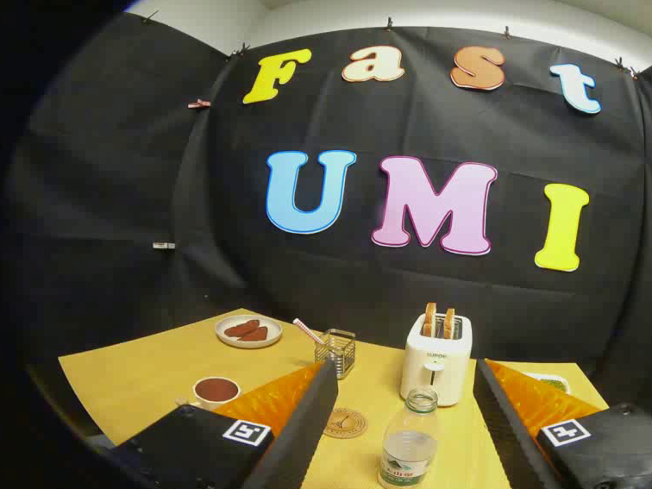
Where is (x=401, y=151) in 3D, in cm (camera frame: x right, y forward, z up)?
(21.9, 81.2, 33.5)

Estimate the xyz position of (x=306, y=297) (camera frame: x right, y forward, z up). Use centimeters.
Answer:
(-7.2, 95.8, -20.3)

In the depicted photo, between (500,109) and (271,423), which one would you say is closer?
(271,423)

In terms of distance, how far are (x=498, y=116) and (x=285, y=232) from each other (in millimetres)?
836

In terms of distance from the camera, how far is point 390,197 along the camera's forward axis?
82.3cm

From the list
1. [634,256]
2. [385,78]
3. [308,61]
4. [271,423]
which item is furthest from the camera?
[308,61]

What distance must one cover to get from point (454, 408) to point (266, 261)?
81.2 cm

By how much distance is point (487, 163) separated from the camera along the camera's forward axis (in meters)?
0.704

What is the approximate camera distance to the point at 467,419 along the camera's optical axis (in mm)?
376

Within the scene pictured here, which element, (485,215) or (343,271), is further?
(343,271)

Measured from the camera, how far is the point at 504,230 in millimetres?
686

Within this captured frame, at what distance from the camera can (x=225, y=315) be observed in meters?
0.985

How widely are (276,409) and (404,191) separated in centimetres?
79.6

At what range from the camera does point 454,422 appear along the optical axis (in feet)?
1.242

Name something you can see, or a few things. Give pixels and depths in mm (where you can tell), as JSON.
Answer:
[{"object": "bottle", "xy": [409, 440], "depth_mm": 205}, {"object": "white toaster", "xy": [437, 360], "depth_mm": 427}, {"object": "round coaster", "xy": [345, 423], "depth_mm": 405}, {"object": "small wire holder", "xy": [336, 352]}, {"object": "striped straw", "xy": [308, 331], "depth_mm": 585}, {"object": "small dish", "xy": [554, 380]}]

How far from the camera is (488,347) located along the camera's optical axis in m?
0.701

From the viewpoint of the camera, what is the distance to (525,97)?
637 millimetres

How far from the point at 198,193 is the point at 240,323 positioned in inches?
28.04
